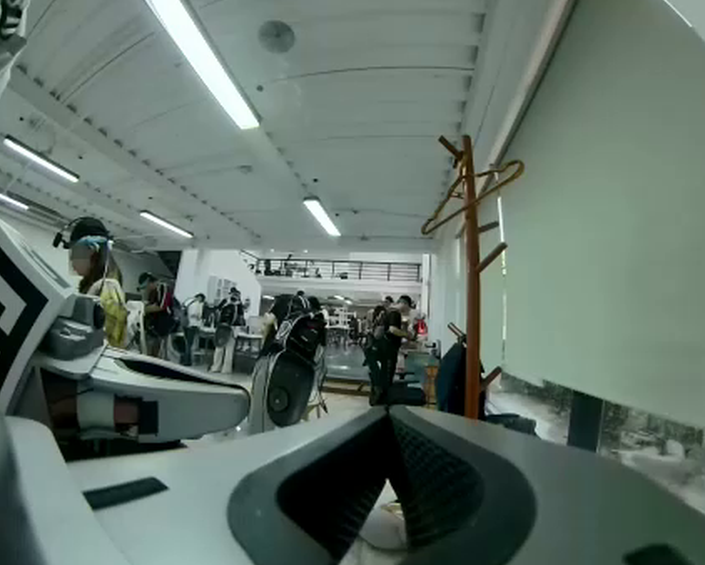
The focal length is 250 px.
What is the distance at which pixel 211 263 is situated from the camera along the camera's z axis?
4798mm

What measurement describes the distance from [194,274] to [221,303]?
3.053 ft

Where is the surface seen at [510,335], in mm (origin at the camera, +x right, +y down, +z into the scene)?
(1075, 365, 1512)

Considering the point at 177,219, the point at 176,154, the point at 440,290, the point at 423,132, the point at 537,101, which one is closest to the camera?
the point at 537,101

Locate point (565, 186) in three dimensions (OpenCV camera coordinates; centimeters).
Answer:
(98.0, -46.1, 89.8)

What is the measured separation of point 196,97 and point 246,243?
3071mm

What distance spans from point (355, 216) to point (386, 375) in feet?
8.007

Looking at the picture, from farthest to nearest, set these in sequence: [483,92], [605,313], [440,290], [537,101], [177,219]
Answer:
1. [177,219]
2. [440,290]
3. [483,92]
4. [537,101]
5. [605,313]

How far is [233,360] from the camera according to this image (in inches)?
174.98

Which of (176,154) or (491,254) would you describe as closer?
(491,254)

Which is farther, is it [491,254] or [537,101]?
[537,101]

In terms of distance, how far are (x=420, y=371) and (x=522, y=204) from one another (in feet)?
7.518

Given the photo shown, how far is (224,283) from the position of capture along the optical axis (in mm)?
4723

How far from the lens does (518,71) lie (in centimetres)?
102.3

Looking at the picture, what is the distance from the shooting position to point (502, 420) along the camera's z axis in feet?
3.769

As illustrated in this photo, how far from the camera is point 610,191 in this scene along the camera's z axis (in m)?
0.603

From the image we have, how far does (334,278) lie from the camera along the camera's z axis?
15.114ft

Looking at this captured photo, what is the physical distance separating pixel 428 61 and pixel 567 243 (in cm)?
147.9

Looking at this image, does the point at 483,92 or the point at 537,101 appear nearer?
the point at 537,101

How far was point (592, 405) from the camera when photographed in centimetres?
72.1

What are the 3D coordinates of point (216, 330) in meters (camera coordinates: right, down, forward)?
(-2.546, 0.871, 4.476)

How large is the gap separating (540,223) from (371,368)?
2.017 meters

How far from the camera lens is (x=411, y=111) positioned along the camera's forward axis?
1.824 meters
